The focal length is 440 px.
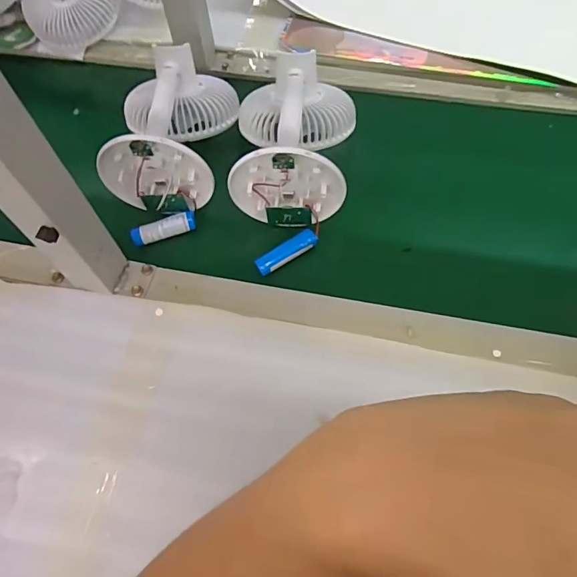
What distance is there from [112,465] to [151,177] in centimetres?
27.6

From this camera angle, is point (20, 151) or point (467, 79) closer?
point (20, 151)

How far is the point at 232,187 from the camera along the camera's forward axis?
1.410ft

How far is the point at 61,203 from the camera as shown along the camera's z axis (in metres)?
0.339

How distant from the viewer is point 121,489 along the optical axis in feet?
1.151

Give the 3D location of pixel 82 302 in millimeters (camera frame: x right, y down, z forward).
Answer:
(-203, 14, 438)

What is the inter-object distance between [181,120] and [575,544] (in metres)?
0.476

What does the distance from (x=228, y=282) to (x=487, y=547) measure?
353 millimetres

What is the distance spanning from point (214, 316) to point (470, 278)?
0.395m

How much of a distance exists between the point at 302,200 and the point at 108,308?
0.219m

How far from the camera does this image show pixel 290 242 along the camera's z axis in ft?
1.451

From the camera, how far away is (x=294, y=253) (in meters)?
0.444

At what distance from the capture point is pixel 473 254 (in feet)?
2.098

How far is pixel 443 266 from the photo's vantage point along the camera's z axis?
654 millimetres

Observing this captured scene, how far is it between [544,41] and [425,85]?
178mm

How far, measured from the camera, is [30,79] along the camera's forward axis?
2.051 ft

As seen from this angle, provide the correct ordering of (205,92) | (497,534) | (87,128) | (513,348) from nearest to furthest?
(497,534)
(513,348)
(205,92)
(87,128)

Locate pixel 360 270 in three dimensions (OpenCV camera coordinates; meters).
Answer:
(0.111, -0.028, 0.678)

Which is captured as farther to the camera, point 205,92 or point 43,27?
point 43,27

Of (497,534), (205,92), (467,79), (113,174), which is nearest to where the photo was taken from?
(497,534)

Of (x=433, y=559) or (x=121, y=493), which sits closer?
(x=433, y=559)

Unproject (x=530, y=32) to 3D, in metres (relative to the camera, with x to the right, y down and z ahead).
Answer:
(0.325, -0.344, 0.596)

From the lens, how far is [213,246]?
50.4 centimetres
